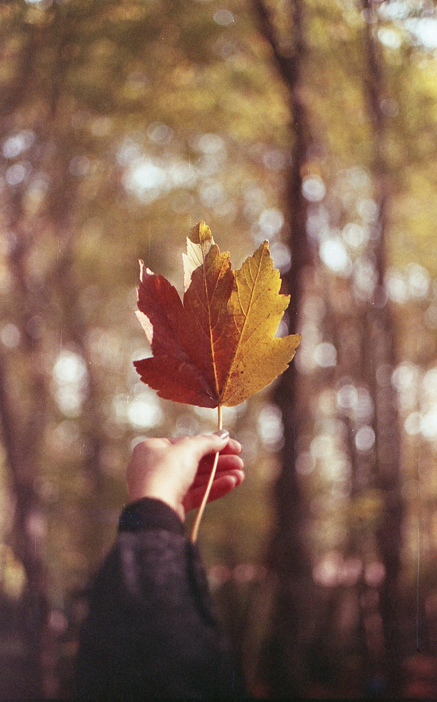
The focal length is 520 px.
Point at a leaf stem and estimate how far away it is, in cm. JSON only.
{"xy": [207, 488], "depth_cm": 33.6}
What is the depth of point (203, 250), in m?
0.36
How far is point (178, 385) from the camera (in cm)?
38.9
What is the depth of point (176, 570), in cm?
37.6
